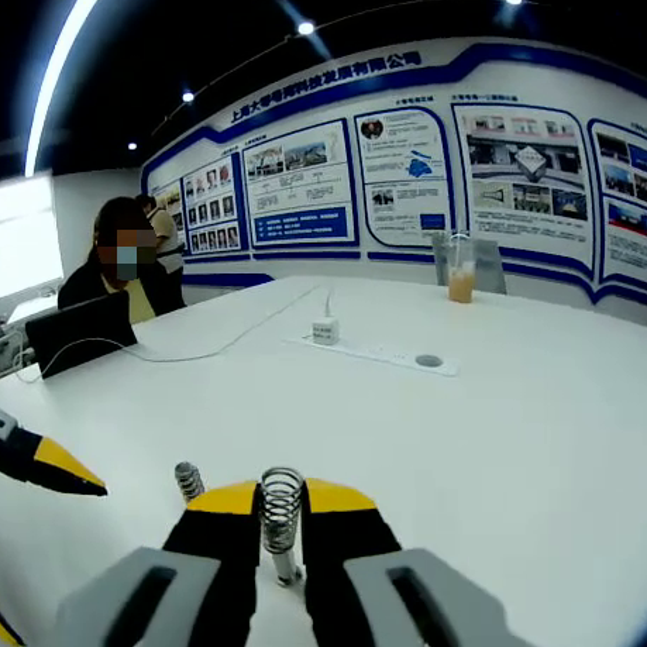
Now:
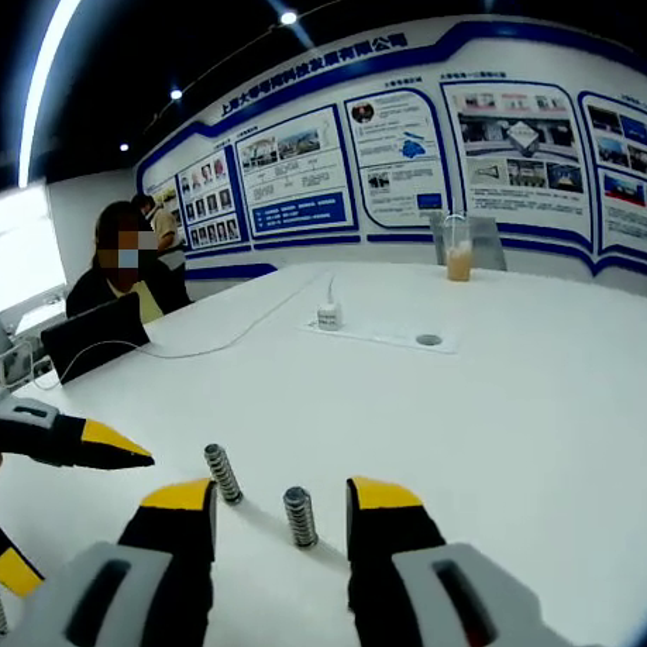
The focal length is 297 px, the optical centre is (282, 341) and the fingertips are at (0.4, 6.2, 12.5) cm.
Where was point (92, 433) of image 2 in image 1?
[46, 453]
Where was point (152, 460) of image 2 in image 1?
[105, 490]
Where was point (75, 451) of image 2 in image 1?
[29, 468]
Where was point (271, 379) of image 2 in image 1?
[258, 392]
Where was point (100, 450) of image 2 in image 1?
[53, 472]
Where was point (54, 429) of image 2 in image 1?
[9, 442]
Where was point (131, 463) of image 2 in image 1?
[84, 490]
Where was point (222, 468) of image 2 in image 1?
[193, 490]
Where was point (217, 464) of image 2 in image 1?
[189, 485]
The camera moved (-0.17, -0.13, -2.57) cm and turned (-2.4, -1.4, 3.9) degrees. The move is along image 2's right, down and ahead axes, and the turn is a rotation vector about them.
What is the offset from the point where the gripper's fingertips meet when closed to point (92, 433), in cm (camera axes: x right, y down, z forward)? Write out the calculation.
In image 1: (46, 453)
Lens distortion: too large to triangulate
Estimated depth ≈ 14.6 cm
Right of the camera ≈ -11.5 cm
Down from the camera ≈ 5.5 cm
From the fingertips = (right, down, depth) - fingertips = (-11.5, 5.5, 14.6) - (0.4, 6.2, 12.5) = (-11.9, -0.7, 2.1) cm
Between the fingers? no
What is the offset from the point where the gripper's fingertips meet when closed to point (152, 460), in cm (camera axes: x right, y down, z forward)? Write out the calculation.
In image 1: (105, 490)
Lens distortion: too large to triangulate
Estimated depth ≈ 15.8 cm
Right of the camera ≈ -7.9 cm
Down from the camera ≈ 7.2 cm
From the fingertips = (right, down, depth) - fingertips = (-7.9, 7.2, 15.8) - (0.4, 6.2, 12.5) = (-8.3, 1.0, 3.3) cm
Between the fingers? no
